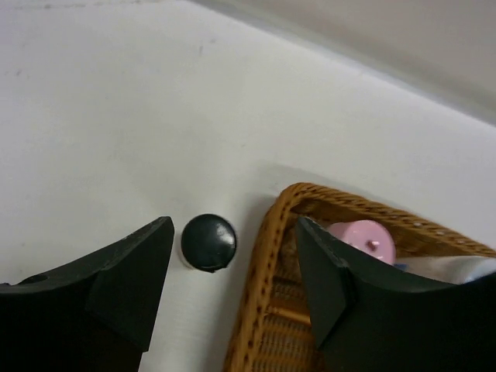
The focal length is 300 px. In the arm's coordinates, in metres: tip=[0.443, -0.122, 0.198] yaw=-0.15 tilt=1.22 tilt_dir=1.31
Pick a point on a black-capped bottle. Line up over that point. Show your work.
Black-capped bottle: at (208, 242)
Spot straight below the gripper: (206, 244)
Error right in the image ≈ 0.002 m
Error up in the image ≈ 0.000 m
Image right, in the arm's axes = (cos(yaw), sin(yaw)) = (cos(-0.15), sin(-0.15)) = (0.989, -0.149)
Image up, in the arm's axes = (-sin(yaw), cos(yaw)) = (0.149, 0.989)
Move = error right × image right + error up × image up = 0.002 × (0.989, -0.149) + 0.000 × (0.149, 0.989) = (0.002, 0.000) m
Target = tip + move = (0.443, -0.122) + (0.002, 0.000) = (0.445, -0.122) m
Length of the move = √(0.002² + 0.000²) = 0.002 m
Lined up before the move (within 0.02 m)? 0.002 < 0.02, so yes
